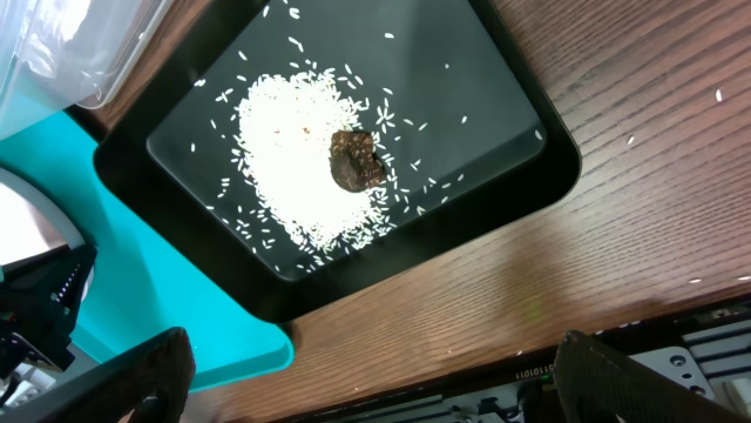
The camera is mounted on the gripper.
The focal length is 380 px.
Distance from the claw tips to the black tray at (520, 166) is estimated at 7.2in.
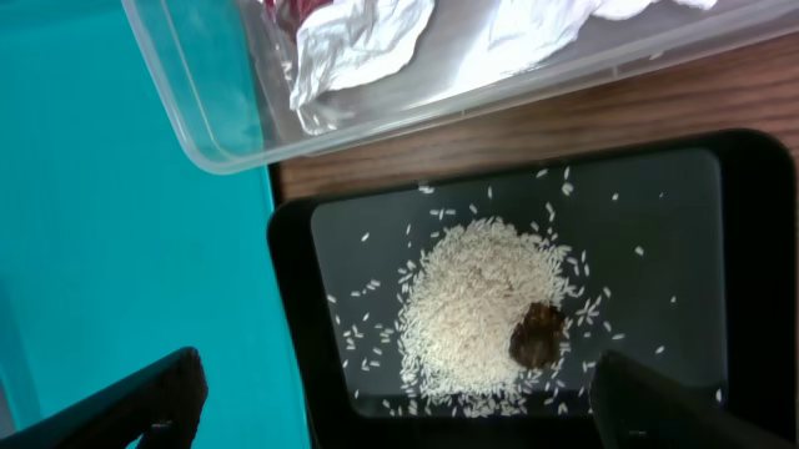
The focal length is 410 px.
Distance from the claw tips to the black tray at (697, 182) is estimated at 8.7in.
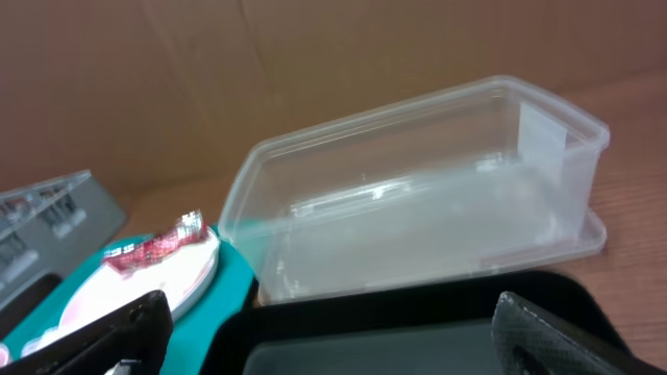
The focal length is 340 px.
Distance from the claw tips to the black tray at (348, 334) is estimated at 8.2in.
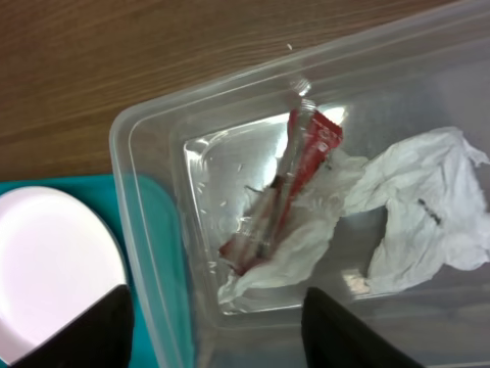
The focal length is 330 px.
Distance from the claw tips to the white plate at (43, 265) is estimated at 12.0in.
